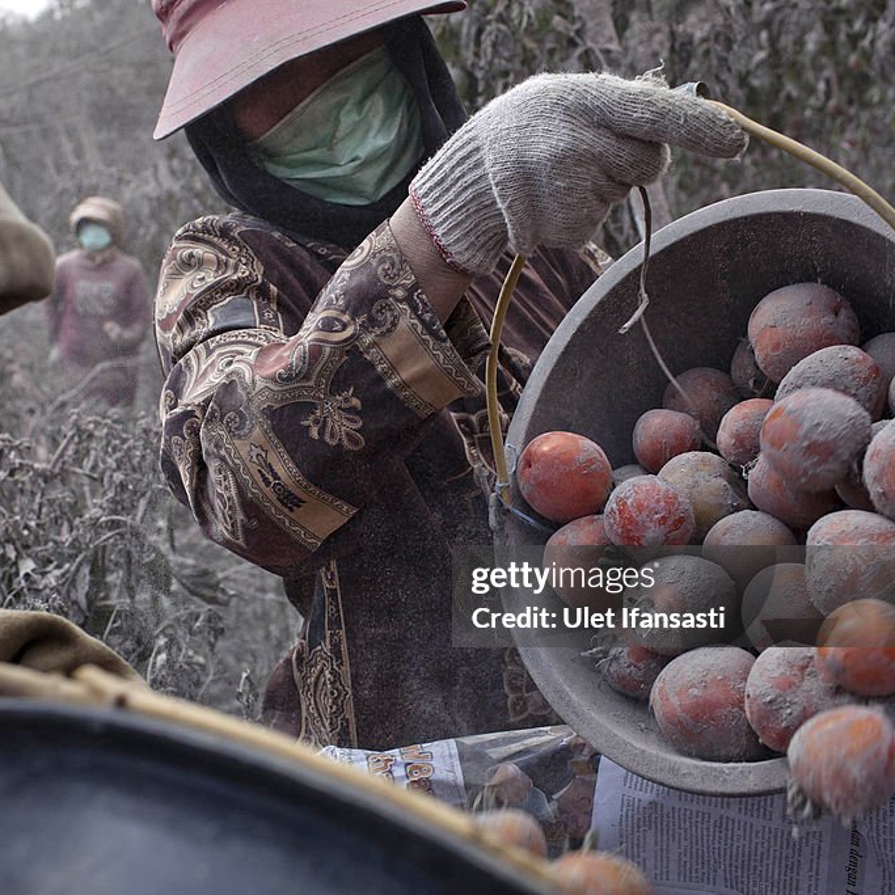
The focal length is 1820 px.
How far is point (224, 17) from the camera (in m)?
1.32
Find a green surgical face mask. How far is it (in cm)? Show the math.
Position in the image: (347, 135)
Edge pixels: (278, 177), (413, 95)
Apparent size = sqrt((413 - 278)^2 + (177 - 95)^2) = 158 px
Physical size ≈ 11.6 cm
Distance = focal length * physical size / apparent size = 1820 * 11.6 / 158 = 133.6 cm
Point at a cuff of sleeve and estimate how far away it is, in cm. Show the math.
Position in the image: (416, 341)
Edge pixels: (374, 233), (440, 409)
Apparent size = sqrt((440 - 374)^2 + (409 - 233)^2) = 188 px
Physical size ≈ 12.1 cm
Distance = focal length * physical size / apparent size = 1820 * 12.1 / 188 = 117.1 cm
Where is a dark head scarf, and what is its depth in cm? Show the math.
Position in the image: (315, 210)
Edge pixels: (228, 202), (454, 87)
Apparent size = sqrt((454 - 228)^2 + (202 - 87)^2) = 254 px
Physical size ≈ 18.6 cm
Distance = focal length * physical size / apparent size = 1820 * 18.6 / 254 = 133.3 cm
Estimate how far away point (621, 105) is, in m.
1.07
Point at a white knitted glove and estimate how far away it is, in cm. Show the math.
Position in the image: (557, 161)
Edge pixels: (421, 218), (705, 102)
Apparent size = sqrt((705 - 421)^2 + (218 - 102)^2) = 307 px
Physical size ≈ 18.5 cm
Distance = focal length * physical size / apparent size = 1820 * 18.5 / 307 = 109.7 cm
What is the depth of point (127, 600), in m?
1.71
